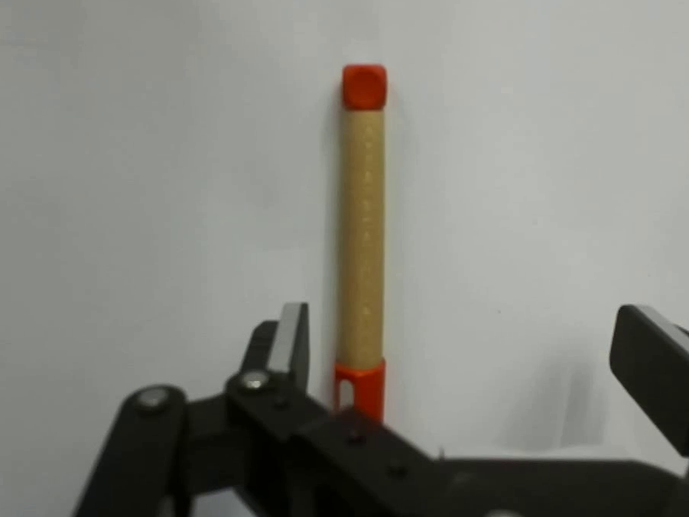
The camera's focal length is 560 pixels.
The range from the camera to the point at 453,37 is 15 cm.
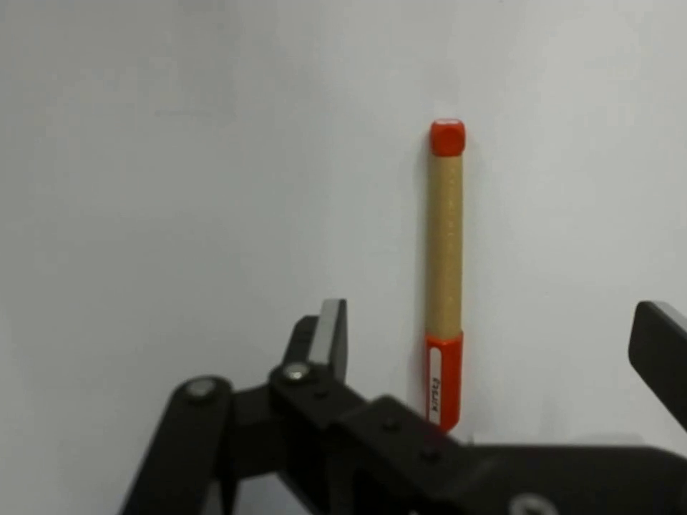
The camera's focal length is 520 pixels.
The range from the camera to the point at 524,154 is 19 cm.
